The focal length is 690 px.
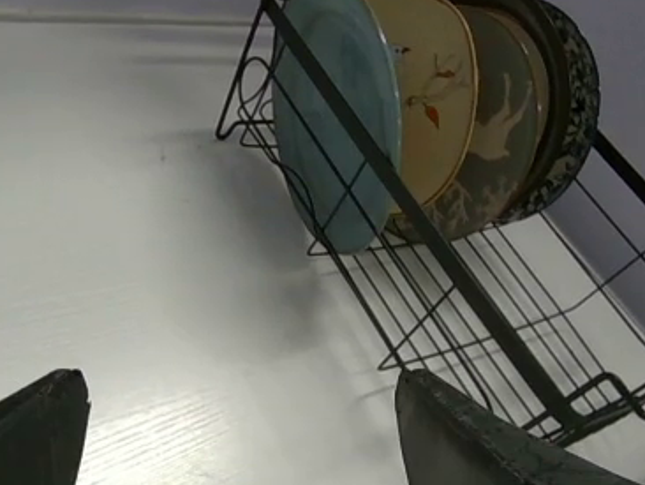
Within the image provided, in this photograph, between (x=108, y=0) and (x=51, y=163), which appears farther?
(x=108, y=0)

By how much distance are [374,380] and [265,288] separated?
0.116 metres

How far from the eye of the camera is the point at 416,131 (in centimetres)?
60.5

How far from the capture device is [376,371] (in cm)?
56.2

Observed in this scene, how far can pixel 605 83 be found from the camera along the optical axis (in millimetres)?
844

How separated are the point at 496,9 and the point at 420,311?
269mm

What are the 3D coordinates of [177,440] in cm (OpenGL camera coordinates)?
(-9.5, -12.9, -43.5)

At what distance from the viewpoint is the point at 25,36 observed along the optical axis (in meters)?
0.641

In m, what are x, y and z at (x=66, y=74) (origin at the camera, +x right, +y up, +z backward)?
(-0.235, 0.153, -0.628)

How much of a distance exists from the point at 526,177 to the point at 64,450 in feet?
1.814

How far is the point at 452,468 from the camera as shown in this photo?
0.107 metres

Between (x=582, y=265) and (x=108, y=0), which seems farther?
(x=582, y=265)

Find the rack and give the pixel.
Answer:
(473, 316)

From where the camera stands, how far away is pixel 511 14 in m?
0.618

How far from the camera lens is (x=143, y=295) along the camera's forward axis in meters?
0.502

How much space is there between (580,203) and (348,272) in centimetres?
40.9

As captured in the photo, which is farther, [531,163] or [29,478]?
[531,163]

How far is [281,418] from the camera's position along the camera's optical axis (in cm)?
48.6
